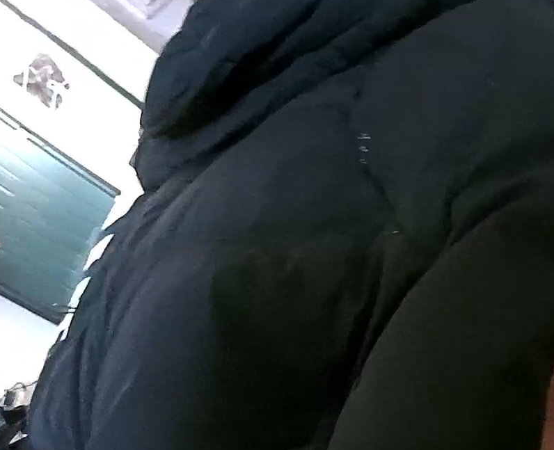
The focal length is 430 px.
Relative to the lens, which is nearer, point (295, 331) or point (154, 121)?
point (295, 331)

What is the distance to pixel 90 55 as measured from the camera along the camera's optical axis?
1.531 meters

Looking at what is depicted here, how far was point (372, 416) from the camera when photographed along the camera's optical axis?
2.91 inches

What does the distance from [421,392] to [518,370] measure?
0.067 feet

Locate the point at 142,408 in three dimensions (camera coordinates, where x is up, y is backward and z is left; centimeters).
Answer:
(-5.9, -13.5, 4.9)

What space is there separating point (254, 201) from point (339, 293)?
0.260 feet

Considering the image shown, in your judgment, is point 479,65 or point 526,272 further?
point 479,65

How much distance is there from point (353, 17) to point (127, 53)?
150.8 cm

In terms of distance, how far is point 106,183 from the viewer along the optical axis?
2.385 m

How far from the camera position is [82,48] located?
1506mm

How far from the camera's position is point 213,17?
301 millimetres

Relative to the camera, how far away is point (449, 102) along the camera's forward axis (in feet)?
0.448

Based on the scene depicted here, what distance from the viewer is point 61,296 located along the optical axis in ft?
6.683

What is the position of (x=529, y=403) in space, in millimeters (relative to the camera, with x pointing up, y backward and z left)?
(-34, -67, -48)

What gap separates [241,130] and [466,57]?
165 millimetres

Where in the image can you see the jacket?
[354, 219]

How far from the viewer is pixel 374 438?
0.232 ft

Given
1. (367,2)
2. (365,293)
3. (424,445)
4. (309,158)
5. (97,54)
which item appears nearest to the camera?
(424,445)
